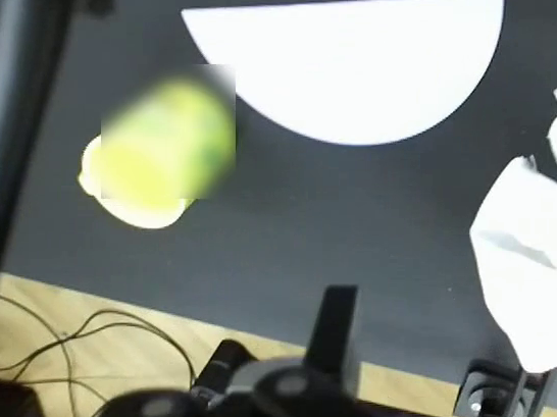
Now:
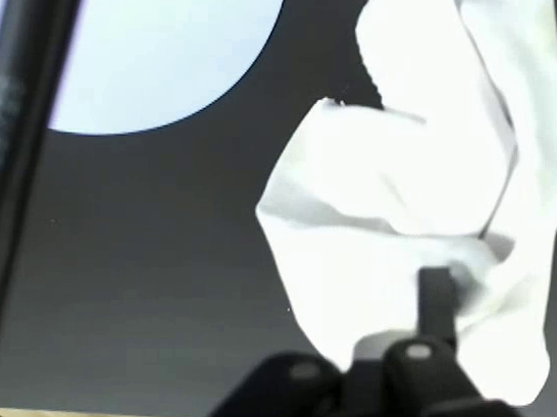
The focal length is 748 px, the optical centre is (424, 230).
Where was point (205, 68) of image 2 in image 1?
[423, 108]
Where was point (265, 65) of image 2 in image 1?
[467, 110]
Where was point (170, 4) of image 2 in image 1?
[407, 62]
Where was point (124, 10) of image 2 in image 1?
[375, 62]
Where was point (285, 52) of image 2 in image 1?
[483, 104]
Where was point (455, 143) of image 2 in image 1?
out of view
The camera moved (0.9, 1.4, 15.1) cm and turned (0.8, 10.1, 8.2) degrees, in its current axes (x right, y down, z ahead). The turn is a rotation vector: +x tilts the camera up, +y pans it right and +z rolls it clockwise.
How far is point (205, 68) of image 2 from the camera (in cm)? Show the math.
Match in image 1: (423, 108)
Lens distortion: small
Corrected for the turn = (423, 108) rotated by (-0.8, -10.1, -8.2) degrees = (273, 128)
Shift in x = 273 - 205 = 68 px
Pixels from centre = 273 - 424 = -151 px
Depth = (focal length × move right - pixels from centre × move ahead) / shift = (748 × 0.9 - (-151) × 15.1) / 68 = (673.2 - (-2280.1)) / 68 = 2953.3 / 68 = 43.4 cm
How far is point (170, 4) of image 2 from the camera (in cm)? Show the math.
Match in image 1: (407, 62)
Lens distortion: small
Corrected for the turn = (407, 62) rotated by (-0.8, -10.1, -8.2) degrees = (250, 83)
Shift in x = 250 - 170 = 80 px
Pixels from centre = 250 - 424 = -174 px
Depth = (focal length × move right - pixels from centre × move ahead) / shift = (748 × 0.9 - (-174) × 15.1) / 80 = (673.2 - (-2627.4)) / 80 = 3300.6 / 80 = 41.3 cm
